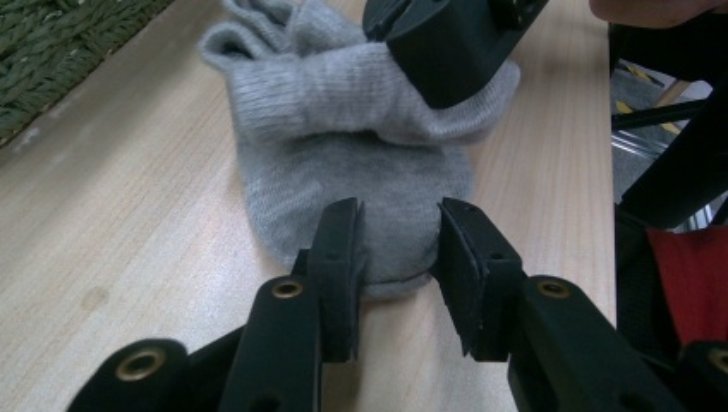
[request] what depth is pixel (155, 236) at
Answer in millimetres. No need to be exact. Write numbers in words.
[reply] one hundred seven millimetres
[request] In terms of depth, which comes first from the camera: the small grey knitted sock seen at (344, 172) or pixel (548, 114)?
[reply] the small grey knitted sock seen at (344, 172)
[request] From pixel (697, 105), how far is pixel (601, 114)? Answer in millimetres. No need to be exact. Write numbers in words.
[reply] one thousand one hundred sixty-nine millimetres
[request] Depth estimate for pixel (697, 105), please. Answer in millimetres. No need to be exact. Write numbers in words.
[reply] one thousand five millimetres
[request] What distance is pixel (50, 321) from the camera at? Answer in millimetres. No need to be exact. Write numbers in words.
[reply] ninety-two millimetres
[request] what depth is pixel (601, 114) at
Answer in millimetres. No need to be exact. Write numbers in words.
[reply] one hundred seventy-seven millimetres
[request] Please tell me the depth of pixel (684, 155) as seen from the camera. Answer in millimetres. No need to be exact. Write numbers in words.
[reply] three hundred twenty-eight millimetres
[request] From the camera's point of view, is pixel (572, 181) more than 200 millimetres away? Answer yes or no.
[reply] no
